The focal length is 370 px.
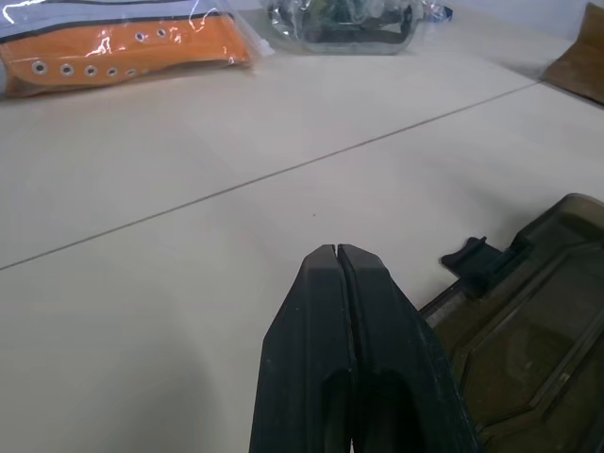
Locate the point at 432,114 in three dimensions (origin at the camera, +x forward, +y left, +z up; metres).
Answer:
(0.346, -0.123, 0.106)

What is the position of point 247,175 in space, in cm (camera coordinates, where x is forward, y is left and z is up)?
(25.2, 3.6, 3.6)

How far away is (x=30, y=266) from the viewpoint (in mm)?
183

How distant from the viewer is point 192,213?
220 mm

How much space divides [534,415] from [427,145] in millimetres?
212

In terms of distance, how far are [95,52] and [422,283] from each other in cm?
29.8

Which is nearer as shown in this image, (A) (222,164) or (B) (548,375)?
(B) (548,375)

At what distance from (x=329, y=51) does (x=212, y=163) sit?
26.4 cm

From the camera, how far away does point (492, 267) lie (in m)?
0.193

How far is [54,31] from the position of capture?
269 millimetres

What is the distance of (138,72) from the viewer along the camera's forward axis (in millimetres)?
325

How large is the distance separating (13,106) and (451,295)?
35.2cm

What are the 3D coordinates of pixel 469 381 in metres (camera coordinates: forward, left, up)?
(0.149, -0.068, -0.062)

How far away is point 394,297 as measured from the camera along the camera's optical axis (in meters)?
0.069

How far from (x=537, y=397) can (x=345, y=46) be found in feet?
1.358

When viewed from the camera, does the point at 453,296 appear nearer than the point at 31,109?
Yes

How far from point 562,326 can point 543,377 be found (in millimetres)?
32

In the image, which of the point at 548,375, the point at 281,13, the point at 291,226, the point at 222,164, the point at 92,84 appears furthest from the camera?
the point at 281,13

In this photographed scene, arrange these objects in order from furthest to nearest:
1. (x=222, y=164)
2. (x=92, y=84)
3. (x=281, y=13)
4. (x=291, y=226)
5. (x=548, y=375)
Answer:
(x=281, y=13) > (x=92, y=84) > (x=222, y=164) > (x=291, y=226) > (x=548, y=375)

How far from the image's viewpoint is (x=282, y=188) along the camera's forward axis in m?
0.244

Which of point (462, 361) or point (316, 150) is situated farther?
point (316, 150)

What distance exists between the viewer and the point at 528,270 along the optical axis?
7.59 inches

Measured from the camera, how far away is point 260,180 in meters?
0.249
